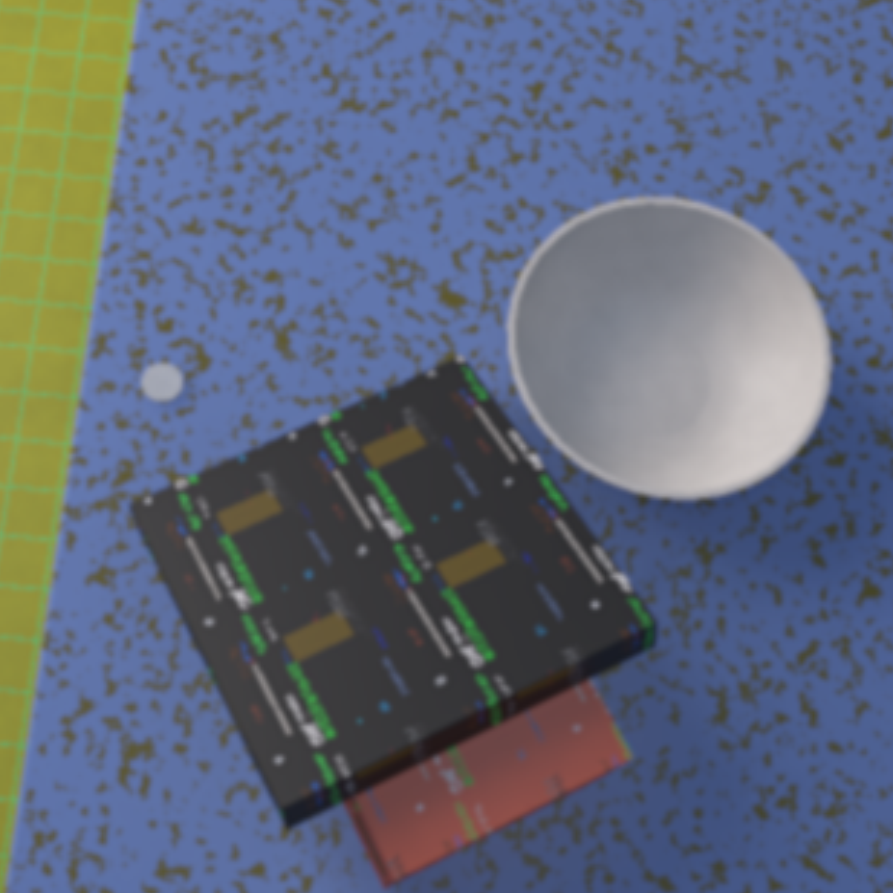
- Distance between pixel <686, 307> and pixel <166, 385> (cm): 26.4 cm
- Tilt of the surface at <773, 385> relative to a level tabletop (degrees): 50 degrees
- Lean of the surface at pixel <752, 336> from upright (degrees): 44 degrees
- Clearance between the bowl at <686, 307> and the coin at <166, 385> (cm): 16.1 cm
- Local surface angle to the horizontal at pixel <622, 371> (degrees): 0 degrees
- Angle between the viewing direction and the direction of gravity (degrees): 20 degrees
